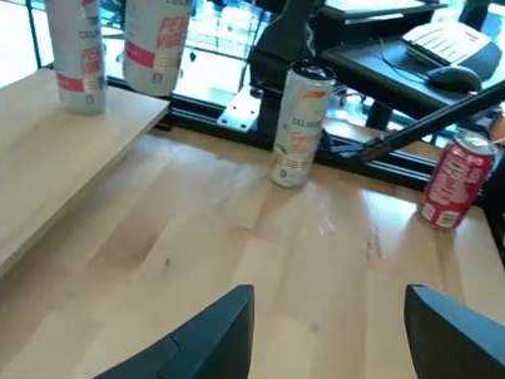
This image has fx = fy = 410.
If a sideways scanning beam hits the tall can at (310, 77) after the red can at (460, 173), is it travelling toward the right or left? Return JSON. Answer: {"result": "left"}
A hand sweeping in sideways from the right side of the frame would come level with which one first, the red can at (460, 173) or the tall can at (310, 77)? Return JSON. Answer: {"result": "the red can"}
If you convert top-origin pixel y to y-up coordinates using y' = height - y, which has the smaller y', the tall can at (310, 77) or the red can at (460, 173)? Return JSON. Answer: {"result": "the red can"}
